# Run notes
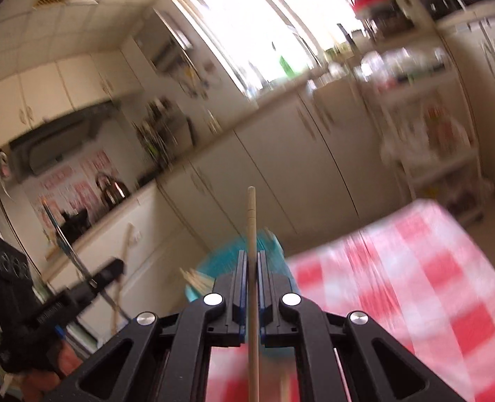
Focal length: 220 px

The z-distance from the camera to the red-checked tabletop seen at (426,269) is 0.23 meters.
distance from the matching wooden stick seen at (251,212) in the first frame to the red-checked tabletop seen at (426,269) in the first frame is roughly 0.29 meters
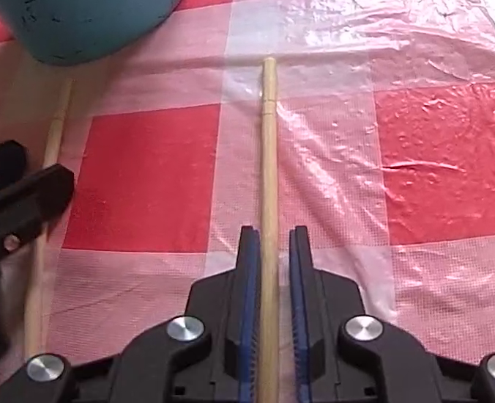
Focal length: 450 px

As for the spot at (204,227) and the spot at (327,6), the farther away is the spot at (327,6).
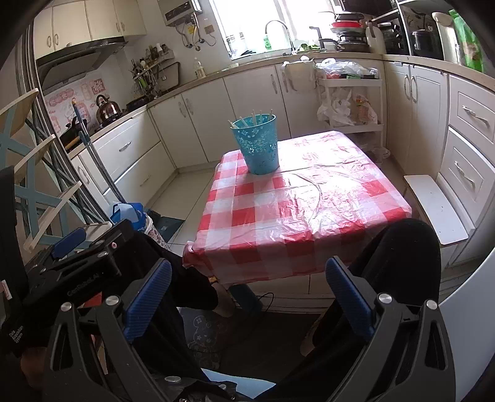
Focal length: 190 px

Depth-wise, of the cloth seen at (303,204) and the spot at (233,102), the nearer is the cloth seen at (303,204).
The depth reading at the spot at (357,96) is 0.89 meters.
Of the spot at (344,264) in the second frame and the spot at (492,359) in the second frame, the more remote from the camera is the spot at (344,264) in the second frame.
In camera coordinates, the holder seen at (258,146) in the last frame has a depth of 0.51 meters.
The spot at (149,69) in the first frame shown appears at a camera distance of 1.58 meters.
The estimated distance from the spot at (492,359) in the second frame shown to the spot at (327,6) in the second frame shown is 0.15 meters.
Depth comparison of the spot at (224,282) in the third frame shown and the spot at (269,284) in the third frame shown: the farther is the spot at (269,284) in the third frame shown.
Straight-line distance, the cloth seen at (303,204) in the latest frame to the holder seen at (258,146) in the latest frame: 0.21 meters.
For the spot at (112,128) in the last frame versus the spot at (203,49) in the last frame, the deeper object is the spot at (203,49) in the last frame.
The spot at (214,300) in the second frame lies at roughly 0.10 meters from the camera.
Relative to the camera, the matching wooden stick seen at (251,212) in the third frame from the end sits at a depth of 0.15 meters.
